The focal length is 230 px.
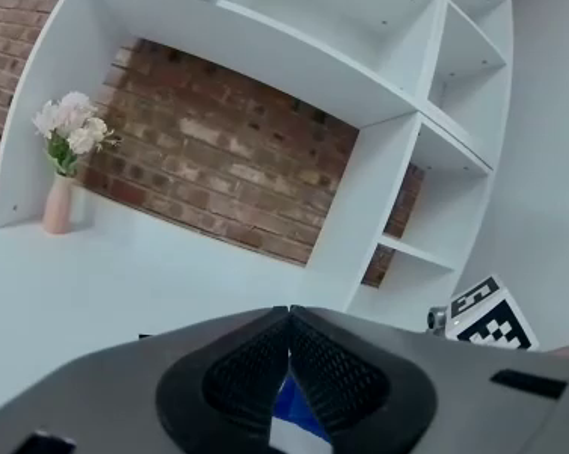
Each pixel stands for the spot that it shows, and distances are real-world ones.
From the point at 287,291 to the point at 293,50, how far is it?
579 mm

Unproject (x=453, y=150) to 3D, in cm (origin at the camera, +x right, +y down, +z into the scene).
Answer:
(36.8, -15.7, 40.9)

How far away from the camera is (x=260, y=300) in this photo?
626mm

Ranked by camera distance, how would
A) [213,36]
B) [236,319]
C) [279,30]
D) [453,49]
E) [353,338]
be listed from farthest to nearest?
[453,49], [213,36], [279,30], [236,319], [353,338]

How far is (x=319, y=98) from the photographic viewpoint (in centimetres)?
48.7

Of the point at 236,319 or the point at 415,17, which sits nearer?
the point at 236,319

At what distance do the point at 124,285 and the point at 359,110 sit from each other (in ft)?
2.42

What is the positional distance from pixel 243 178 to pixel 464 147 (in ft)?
1.83

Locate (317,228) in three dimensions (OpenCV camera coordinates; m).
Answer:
(0.104, 0.006, 0.713)

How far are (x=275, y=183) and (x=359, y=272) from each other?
1.172ft

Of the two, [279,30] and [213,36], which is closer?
[279,30]

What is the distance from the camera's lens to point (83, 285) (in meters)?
0.51

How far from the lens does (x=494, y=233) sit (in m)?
0.66

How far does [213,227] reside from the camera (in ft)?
2.13

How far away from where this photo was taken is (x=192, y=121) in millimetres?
561

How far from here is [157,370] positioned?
6.0cm

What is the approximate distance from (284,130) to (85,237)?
61.6cm

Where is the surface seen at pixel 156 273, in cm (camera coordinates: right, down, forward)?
(-33.0, 12.8, 55.3)

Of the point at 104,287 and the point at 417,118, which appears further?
the point at 104,287

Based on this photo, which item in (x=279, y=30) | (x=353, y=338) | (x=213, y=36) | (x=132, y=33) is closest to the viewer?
(x=353, y=338)

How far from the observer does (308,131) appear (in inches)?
24.74

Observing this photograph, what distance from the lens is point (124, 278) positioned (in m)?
0.54

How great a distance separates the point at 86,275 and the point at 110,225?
161mm
